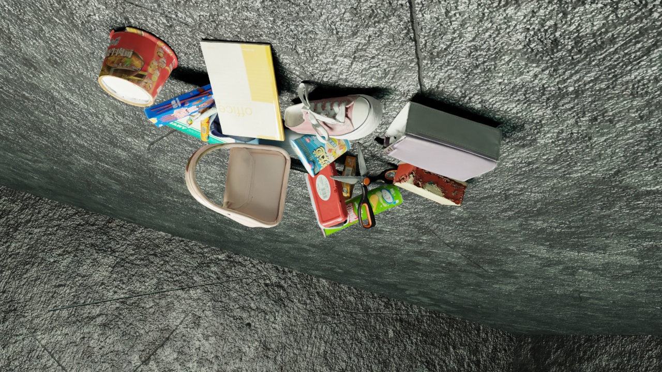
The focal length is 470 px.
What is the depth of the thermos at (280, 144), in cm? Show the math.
Opposite edges: (255, 138), (295, 153)
True size across the view ≈ 10.6 cm
Size in the image = sqrt((295 - 255)^2 + (153 - 138)^2) = 43 px
Distance from the camera = focal length * true size / size in the image = 470 * 10.6 / 43 = 115.9 cm
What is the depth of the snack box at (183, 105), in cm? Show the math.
Opposite edges: (147, 118), (212, 94)
True size across the view ≈ 14.9 cm
Size in the image = sqrt((212 - 147)^2 + (118 - 94)^2) = 69 px
Distance from the camera = focal length * true size / size in the image = 470 * 14.9 / 69 = 101.5 cm
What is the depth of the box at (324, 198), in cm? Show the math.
Opposite edges: (321, 169), (335, 225)
True size across the view ≈ 14.9 cm
Size in the image = sqrt((335 - 321)^2 + (225 - 169)^2) = 58 px
Distance from the camera = focal length * true size / size in the image = 470 * 14.9 / 58 = 120.7 cm
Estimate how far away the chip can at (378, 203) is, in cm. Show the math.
Opposite edges: (321, 229), (400, 194)
True size across the view ≈ 23.5 cm
Size in the image = sqrt((400 - 321)^2 + (229 - 194)^2) = 86 px
Distance from the camera = focal length * true size / size in the image = 470 * 23.5 / 86 = 128.4 cm
